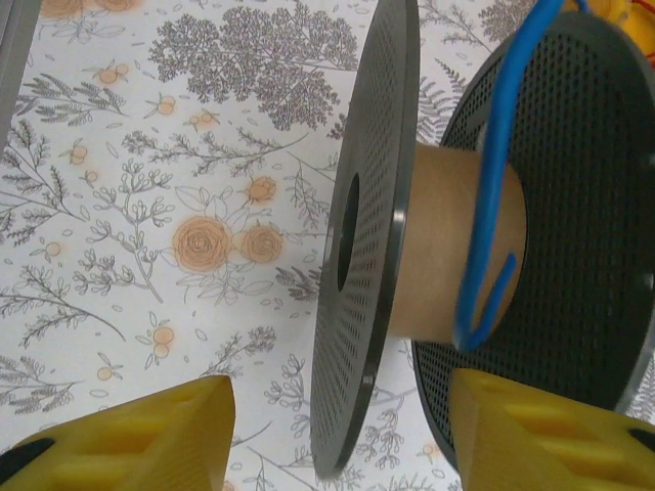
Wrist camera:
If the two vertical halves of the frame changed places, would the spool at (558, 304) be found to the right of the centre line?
No

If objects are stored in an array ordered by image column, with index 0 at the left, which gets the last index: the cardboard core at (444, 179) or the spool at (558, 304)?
The spool

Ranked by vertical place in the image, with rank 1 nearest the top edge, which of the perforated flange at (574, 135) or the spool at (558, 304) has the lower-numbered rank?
The perforated flange

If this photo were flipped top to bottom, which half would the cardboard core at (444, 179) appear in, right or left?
Right

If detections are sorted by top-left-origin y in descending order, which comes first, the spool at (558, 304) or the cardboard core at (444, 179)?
The spool

